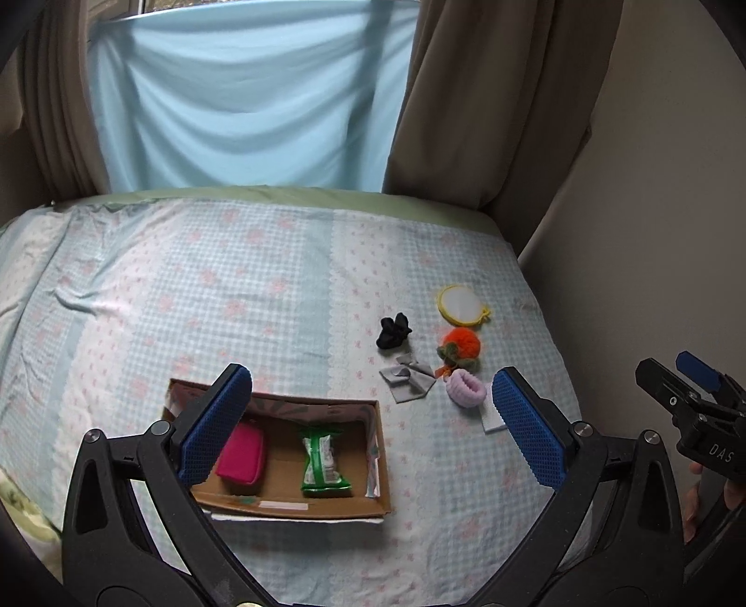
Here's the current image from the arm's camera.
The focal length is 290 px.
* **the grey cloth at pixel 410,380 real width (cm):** 8.6
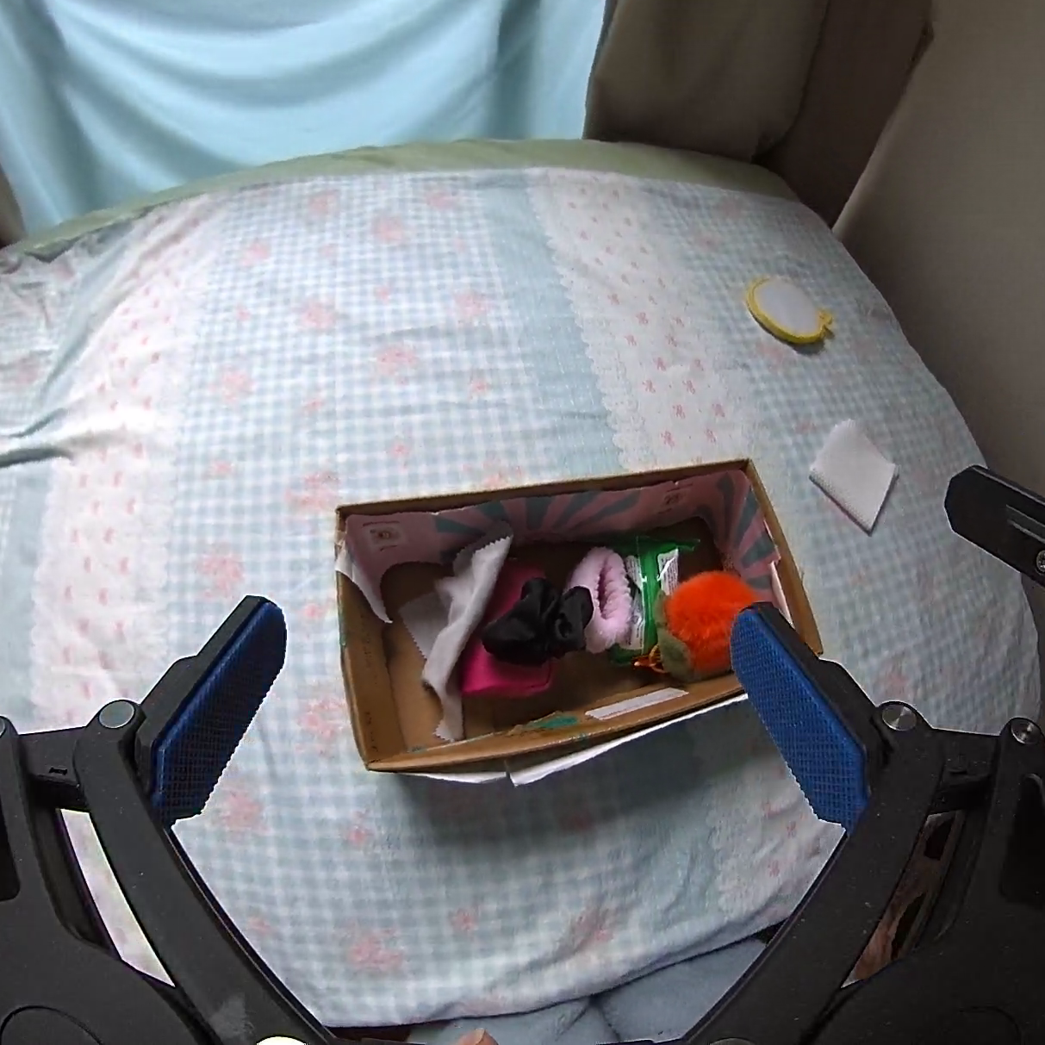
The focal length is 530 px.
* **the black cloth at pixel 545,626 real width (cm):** 5.4
